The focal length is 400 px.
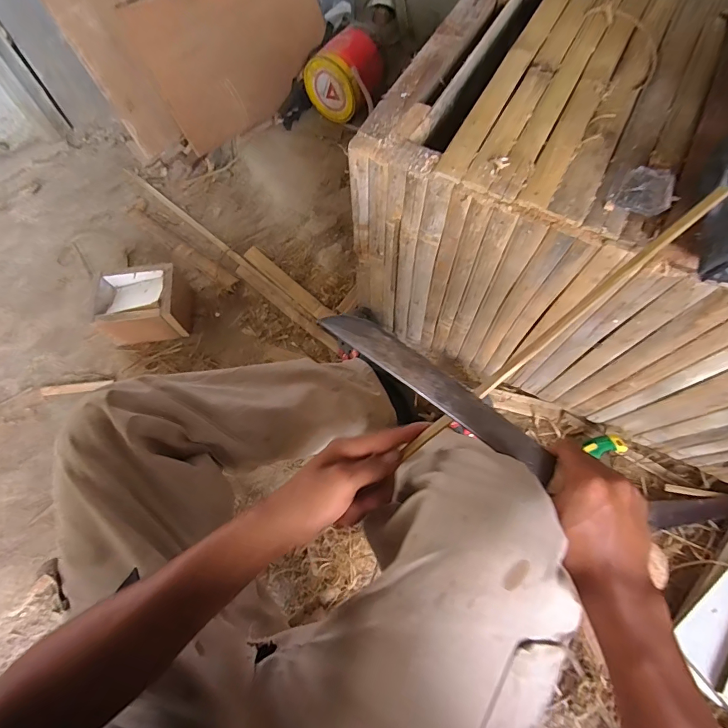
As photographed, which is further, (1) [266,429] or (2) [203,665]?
(1) [266,429]

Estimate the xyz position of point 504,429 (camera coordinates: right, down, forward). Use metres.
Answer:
(0.120, 0.056, 0.342)

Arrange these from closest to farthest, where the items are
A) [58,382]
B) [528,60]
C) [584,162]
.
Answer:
[584,162], [528,60], [58,382]

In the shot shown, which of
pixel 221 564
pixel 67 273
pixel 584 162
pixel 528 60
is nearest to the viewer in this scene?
pixel 221 564

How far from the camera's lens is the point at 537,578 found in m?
0.251

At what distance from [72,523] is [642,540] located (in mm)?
533

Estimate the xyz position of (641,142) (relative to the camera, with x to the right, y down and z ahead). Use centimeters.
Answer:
(31.9, -25.5, 46.1)

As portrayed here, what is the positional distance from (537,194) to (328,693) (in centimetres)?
52.4

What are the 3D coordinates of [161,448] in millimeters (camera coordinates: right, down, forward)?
(-259, 108, 514)

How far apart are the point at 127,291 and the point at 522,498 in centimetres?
85.3

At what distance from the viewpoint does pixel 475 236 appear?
498 millimetres

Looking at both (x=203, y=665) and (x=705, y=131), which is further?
(x=705, y=131)

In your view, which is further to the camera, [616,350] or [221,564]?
[616,350]

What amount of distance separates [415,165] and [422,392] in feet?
0.950

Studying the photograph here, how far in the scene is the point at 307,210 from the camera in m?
0.969

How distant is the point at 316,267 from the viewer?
0.911 meters

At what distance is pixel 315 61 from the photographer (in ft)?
3.114

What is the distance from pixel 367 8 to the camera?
46.43 inches

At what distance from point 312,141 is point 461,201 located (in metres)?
0.696

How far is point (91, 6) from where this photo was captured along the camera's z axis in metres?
0.793

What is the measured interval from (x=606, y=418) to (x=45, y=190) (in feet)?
4.614

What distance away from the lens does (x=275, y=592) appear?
2.319ft

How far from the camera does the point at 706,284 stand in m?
0.402
